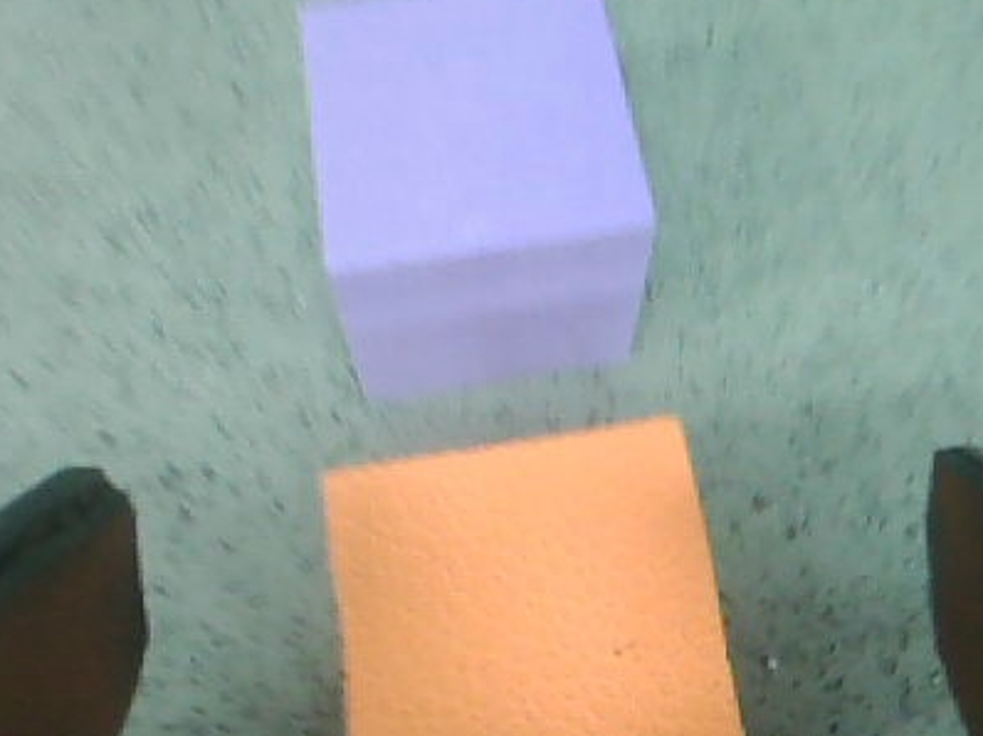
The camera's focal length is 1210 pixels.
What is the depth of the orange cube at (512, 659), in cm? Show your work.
True size ≈ 5.7 cm
Edges: (345, 687), (725, 625)
Apparent size = √((725 − 345)² + (687 − 625)²) = 385 px
Depth = focal length × true size / apparent size = 1210 × 5.7 / 385 = 17.9 cm
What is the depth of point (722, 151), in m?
0.296
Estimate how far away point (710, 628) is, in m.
0.182
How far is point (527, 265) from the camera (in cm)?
22.2
